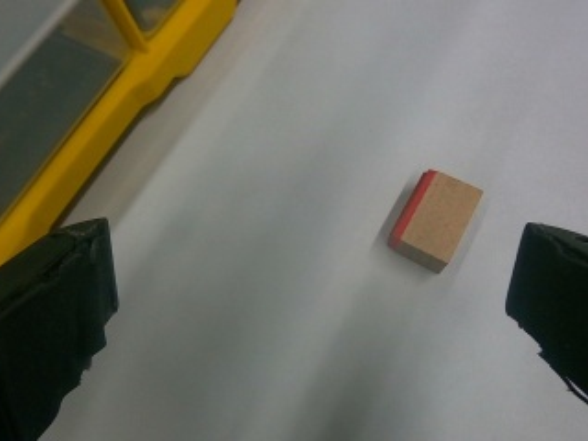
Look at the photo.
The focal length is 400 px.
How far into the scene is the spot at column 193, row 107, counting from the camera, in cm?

21.5 cm.

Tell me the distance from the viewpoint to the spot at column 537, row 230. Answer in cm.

Maybe 8.2 cm.

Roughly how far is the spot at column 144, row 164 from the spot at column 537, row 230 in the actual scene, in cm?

About 17.9 cm.

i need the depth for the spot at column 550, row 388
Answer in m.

It's about 0.149 m away.

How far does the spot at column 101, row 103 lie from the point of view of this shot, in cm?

Estimated at 18.9 cm.

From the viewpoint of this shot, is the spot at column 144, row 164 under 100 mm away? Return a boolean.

false

